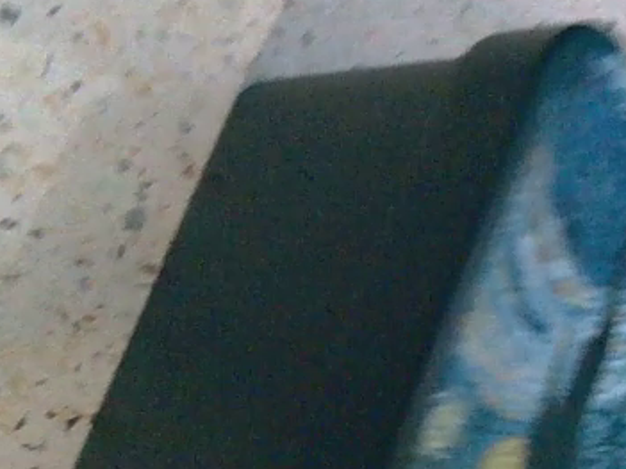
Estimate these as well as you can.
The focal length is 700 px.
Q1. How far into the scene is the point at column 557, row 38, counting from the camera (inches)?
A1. 3.4 inches

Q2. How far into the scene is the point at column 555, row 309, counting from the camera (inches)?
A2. 3.5 inches

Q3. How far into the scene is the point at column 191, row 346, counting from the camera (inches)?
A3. 4.6 inches

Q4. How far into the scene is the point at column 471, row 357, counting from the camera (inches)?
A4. 3.2 inches

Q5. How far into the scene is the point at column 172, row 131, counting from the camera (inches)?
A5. 5.4 inches

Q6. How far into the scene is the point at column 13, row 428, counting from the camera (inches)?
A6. 4.8 inches

